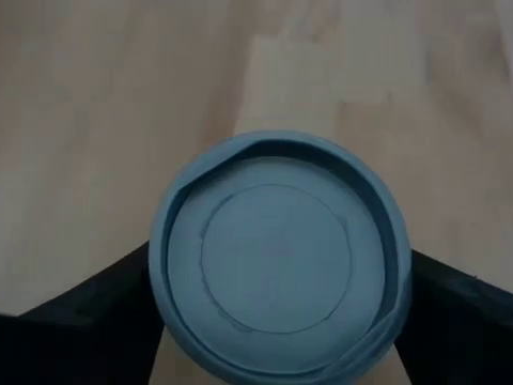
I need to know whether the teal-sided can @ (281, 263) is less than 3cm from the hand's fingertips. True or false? True.
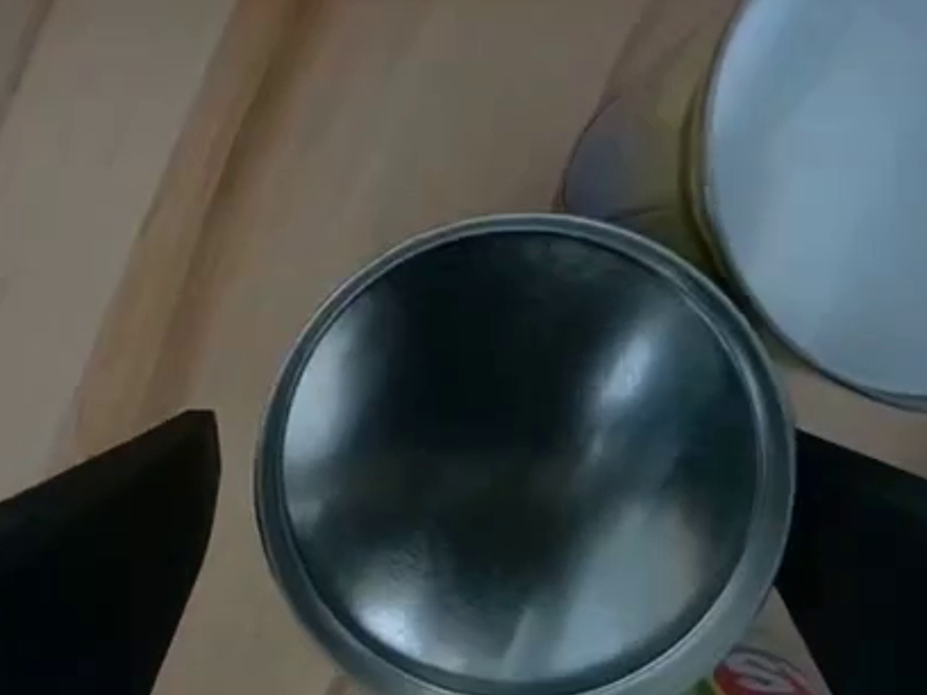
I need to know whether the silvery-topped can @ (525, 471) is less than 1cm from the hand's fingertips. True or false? False.
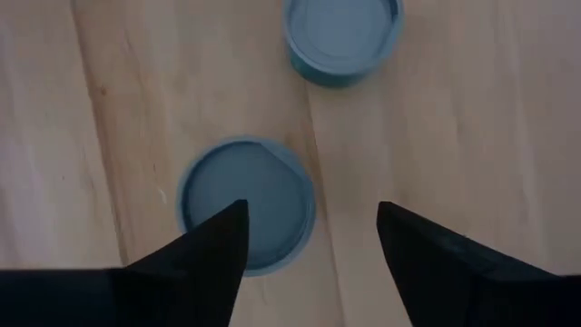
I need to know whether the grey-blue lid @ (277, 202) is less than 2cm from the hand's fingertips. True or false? False.
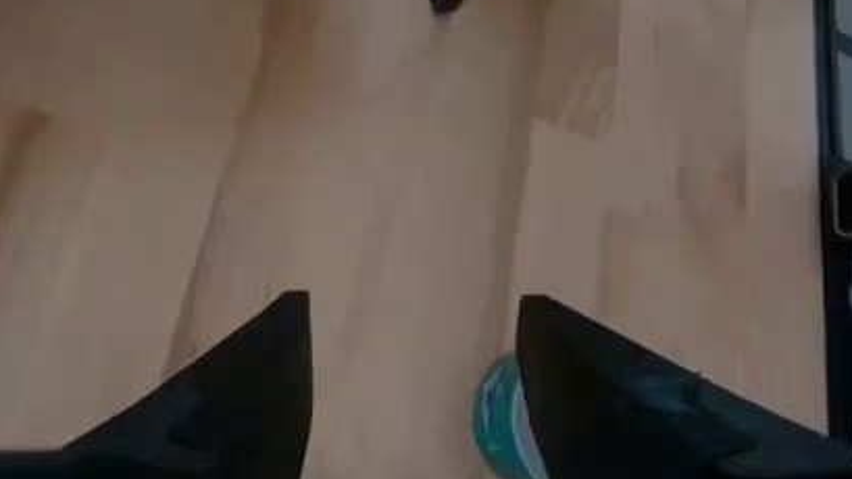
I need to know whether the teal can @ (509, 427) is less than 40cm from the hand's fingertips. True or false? True.
